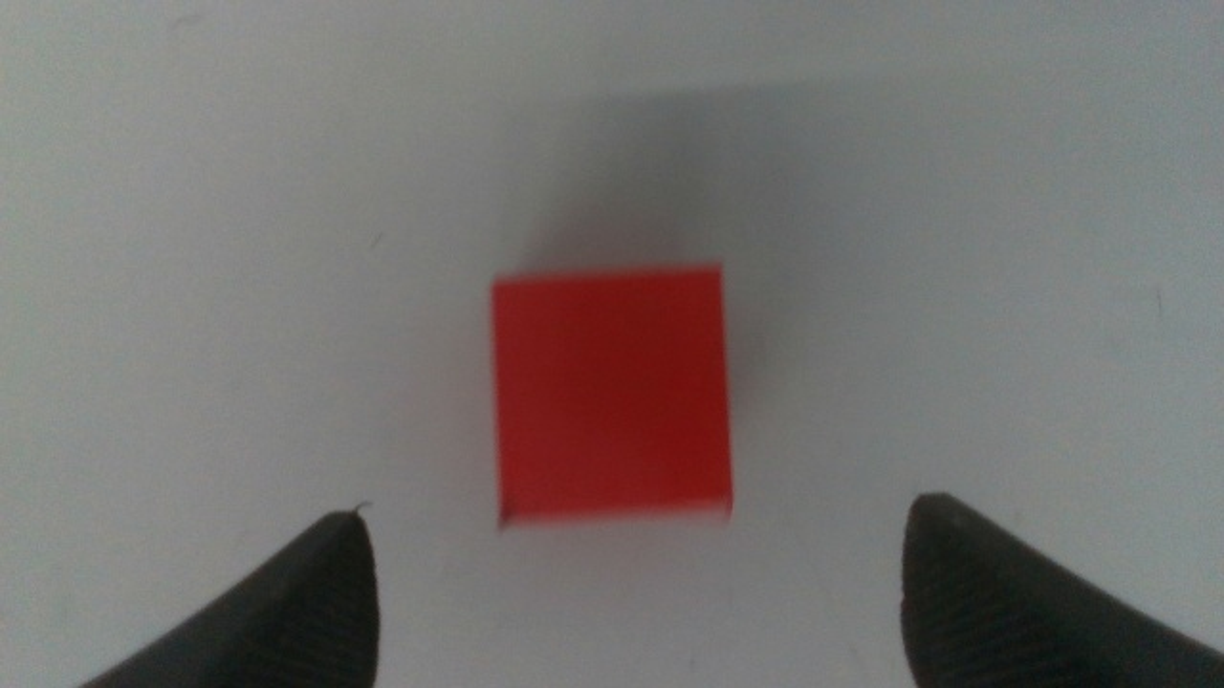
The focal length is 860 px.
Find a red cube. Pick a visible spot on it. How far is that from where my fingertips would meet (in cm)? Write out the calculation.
Where the fingertips would meet: at (648, 556), depth ≈ 11.9 cm
Red cube: at (609, 350), depth ≈ 17.6 cm
Forward = object depth - fingertip depth = 17.6 - 11.9 = 5.7 cm
Right of the fingertips ≈ -0.6 cm
Down from the fingertips ≈ -2.8 cm
Distance = √(forward² + right² + down²) = √(5.7² + (-0.6)² + (-2.8)²) = 6.4 cm
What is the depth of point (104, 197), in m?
0.224
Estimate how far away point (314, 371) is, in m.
0.227
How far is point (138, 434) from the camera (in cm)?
22.4
